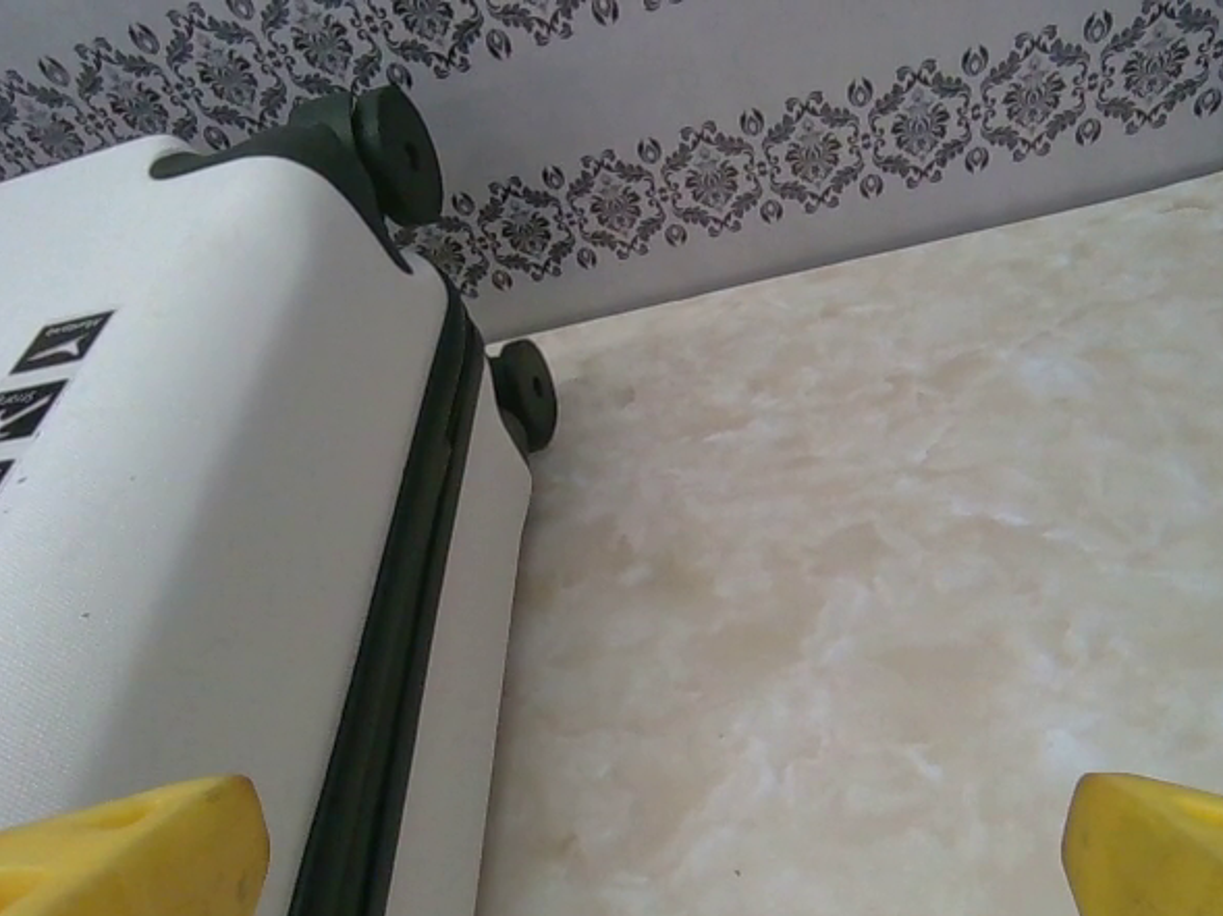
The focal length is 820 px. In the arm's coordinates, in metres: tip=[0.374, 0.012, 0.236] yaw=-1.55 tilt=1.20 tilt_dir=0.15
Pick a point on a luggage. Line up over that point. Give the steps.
Luggage: at (183, 518)
Where the gripper would land: below the image
Offset right in the image ≈ -0.131 m
Offset up in the image ≈ 0.096 m
Image right, in the arm's axes = (cos(yaw), sin(yaw)) = (cos(-1.55), sin(-1.55)) = (0.021, -1.000)
Image up, in the arm's axes = (-sin(yaw), cos(yaw)) = (1.000, 0.021)
Move = offset right * image right + offset up * image up = -0.131 * (0.021, -1.000) + 0.096 * (1.000, 0.021) = (0.093, 0.133) m
New position = tip + move = (0.374, 0.012) + (0.093, 0.133) = (0.467, 0.145) m
Length of the move = sqrt(0.093^2 + 0.133^2) = 0.162 m
Lined up before moving (within 0.02 m)? 0.162 >= 0.02, so no
